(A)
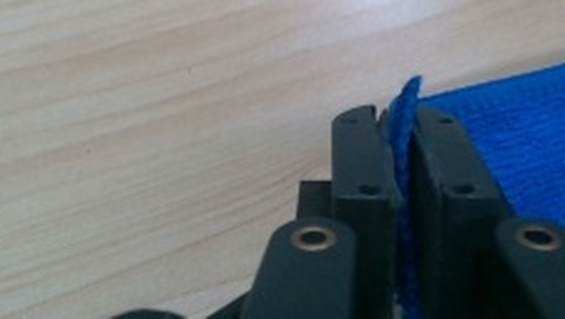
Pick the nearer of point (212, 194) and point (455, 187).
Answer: point (455, 187)
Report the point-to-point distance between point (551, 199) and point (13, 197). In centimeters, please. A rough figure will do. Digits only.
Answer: 16
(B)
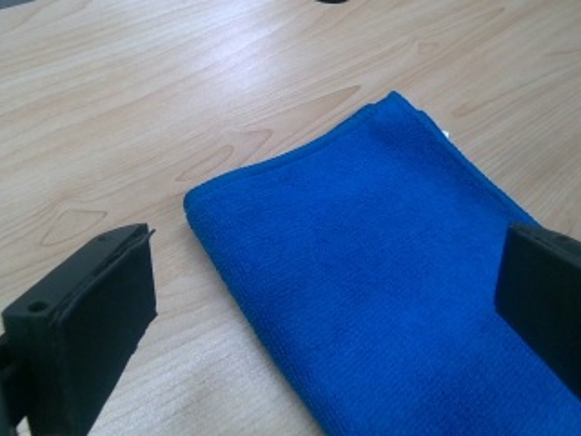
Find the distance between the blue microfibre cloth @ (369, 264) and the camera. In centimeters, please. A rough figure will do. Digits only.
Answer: 19
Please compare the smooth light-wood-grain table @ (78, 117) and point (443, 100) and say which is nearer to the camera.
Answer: smooth light-wood-grain table @ (78, 117)
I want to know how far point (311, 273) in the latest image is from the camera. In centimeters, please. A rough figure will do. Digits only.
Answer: 18
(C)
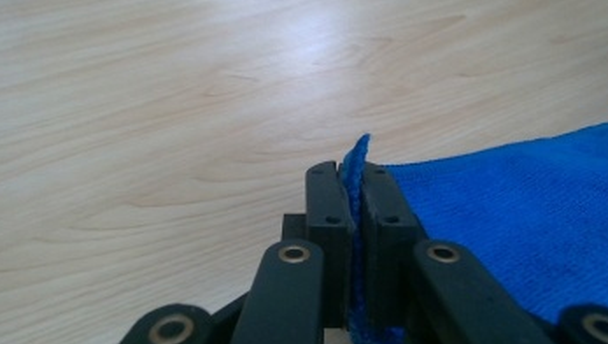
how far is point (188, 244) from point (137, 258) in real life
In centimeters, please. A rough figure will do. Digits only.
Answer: 2
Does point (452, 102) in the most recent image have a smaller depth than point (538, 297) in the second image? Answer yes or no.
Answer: no
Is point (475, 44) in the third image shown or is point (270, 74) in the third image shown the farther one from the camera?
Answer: point (475, 44) in the third image shown
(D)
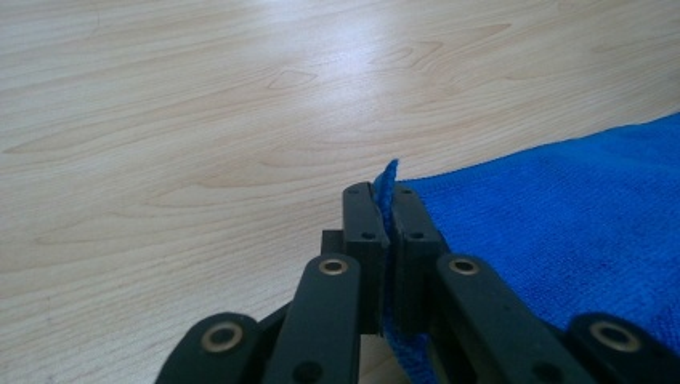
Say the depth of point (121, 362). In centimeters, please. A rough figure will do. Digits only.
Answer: 11
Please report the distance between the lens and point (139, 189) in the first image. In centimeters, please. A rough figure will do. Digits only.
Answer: 16
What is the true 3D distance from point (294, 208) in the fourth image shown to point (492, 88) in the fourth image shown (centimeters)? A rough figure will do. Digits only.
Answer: 15
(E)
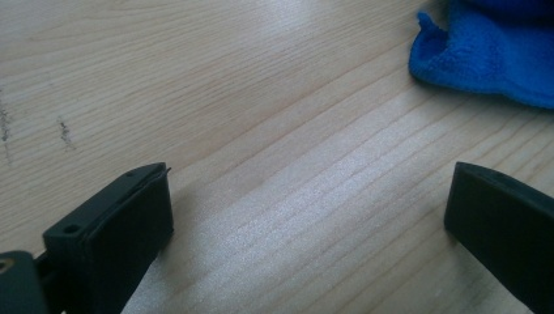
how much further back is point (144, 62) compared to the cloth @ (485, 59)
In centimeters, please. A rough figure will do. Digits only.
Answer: 2
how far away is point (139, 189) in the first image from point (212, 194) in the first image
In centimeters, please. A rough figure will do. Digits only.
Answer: 2
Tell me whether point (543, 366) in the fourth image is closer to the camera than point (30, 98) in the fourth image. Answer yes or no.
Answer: yes
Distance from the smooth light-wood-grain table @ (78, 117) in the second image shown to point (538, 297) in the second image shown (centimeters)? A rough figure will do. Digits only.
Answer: 23
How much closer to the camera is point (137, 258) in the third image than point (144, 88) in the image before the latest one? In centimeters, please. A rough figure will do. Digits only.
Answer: 4
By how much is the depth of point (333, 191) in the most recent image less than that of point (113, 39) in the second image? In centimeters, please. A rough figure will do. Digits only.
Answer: 15
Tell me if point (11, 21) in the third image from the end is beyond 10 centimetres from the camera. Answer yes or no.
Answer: yes
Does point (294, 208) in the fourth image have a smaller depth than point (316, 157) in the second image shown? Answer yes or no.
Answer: yes
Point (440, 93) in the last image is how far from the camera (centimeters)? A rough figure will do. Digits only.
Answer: 12
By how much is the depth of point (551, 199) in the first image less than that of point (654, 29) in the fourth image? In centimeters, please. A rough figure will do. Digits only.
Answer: 13
